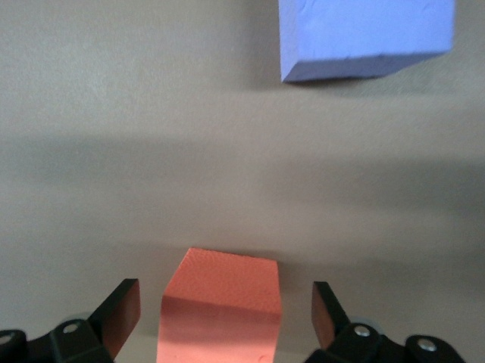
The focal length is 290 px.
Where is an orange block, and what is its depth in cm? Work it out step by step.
Pixel: (221, 317)
Edges: (162, 304), (281, 314)
Apparent size = √((281 − 162)² + (314 − 304)²) = 119 px
Actual size ≈ 5.8 cm
Distance from the camera = focal length × actual size / apparent size = 290 × 5.8 / 119 = 14.1 cm
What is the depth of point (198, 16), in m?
0.170
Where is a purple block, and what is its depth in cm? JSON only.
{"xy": [330, 38], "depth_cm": 11.5}
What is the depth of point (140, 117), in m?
0.184
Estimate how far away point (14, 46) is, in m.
0.180
